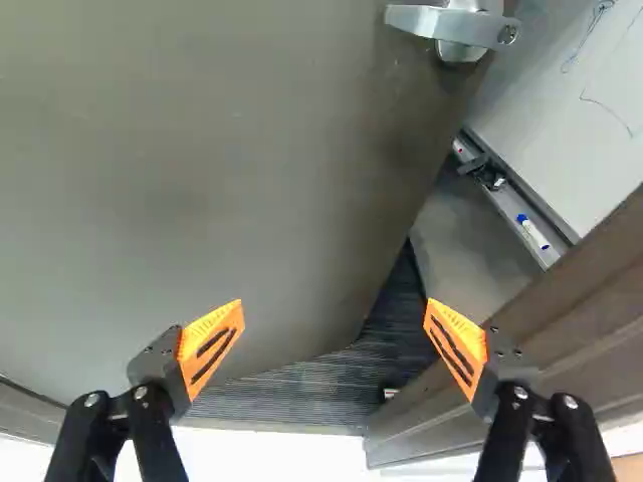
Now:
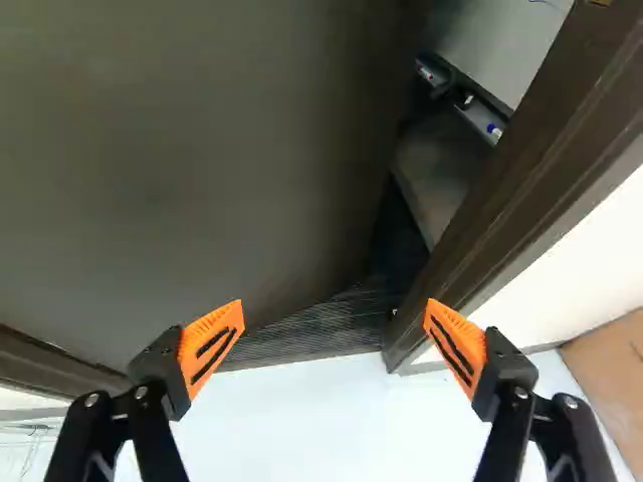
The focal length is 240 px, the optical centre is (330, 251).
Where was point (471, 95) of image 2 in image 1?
[502, 178]
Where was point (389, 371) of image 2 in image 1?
[369, 465]
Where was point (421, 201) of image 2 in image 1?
[433, 267]
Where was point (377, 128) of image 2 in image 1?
[398, 204]
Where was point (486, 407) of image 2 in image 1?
on the gripper
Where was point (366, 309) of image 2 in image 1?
[355, 379]
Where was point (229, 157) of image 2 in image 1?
[225, 215]
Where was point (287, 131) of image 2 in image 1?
[297, 197]
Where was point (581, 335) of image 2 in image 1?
hidden
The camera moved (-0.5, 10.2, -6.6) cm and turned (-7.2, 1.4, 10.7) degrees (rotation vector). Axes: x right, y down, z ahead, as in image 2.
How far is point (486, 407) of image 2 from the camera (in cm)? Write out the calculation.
Same point in image 1: it moves with the camera, so can't triangulate
Depth ≈ 11.3 cm
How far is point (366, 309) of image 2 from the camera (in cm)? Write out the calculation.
Same point in image 1: (355, 379)
Lens distortion: small
Without the rotation = (355, 379) rotated by (7.2, -1.4, -10.7) degrees = (367, 337)
Shift in y = 337 − 309 = 28 px
Pixels from centre = 337 − 251 = 86 px
Depth = (focal length × move down − pixels from centre × move ahead) / shift = (240 × 10.2 − 86 × (-6.6)) / 28 = (2448 − (-567.6)) / 28 = 3015.6 / 28 = 107.7 cm
